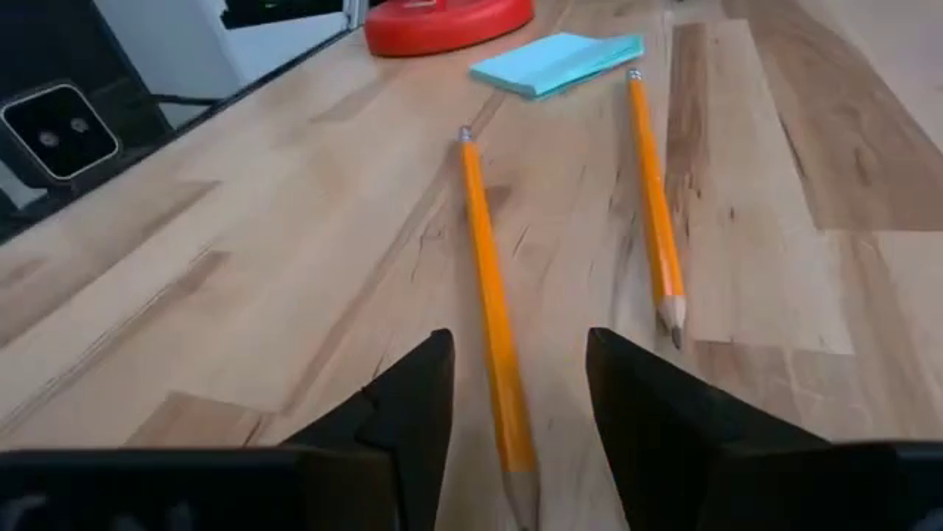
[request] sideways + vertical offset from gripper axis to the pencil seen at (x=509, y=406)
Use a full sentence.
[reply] The alignment correction needed for the pencil seen at (x=509, y=406) in the gripper's frame is 3 millimeters left and 25 millimeters down.
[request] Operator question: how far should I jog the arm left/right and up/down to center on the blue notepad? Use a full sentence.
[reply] Lining the jaws up with the blue notepad requires a translation of 42 millimeters right and 72 millimeters up.
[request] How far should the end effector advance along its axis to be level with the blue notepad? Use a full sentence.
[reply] Looking down the gripper's axis, the fingertips are behind the blue notepad by 245 millimeters.
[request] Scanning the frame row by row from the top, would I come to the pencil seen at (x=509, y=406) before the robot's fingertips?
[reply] No.
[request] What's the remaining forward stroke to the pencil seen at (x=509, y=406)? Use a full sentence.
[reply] The pencil seen at (x=509, y=406) lies ahead of the gripper tips, along the gripper axis, by 11 millimeters.
